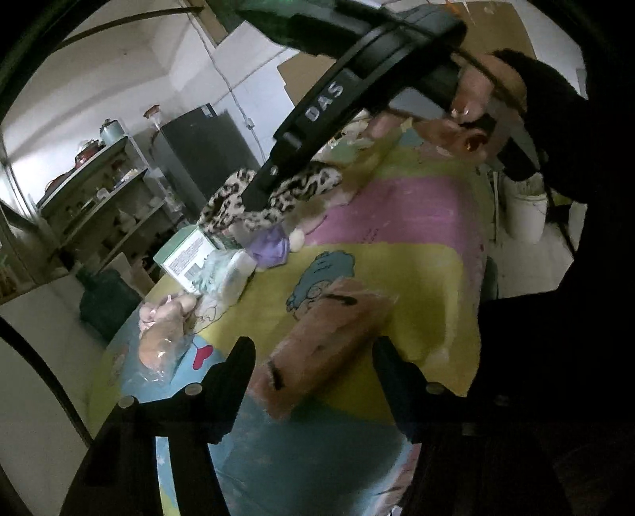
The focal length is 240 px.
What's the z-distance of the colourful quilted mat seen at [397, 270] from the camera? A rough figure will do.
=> About 16cm.
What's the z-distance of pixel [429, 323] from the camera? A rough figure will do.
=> About 13cm.
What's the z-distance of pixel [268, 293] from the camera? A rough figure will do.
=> About 22cm.
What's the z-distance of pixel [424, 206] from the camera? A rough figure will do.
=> About 20cm.
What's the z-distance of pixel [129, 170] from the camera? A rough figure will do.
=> About 148cm.
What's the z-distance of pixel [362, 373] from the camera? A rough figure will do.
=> About 13cm.
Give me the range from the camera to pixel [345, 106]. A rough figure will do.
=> 9cm.
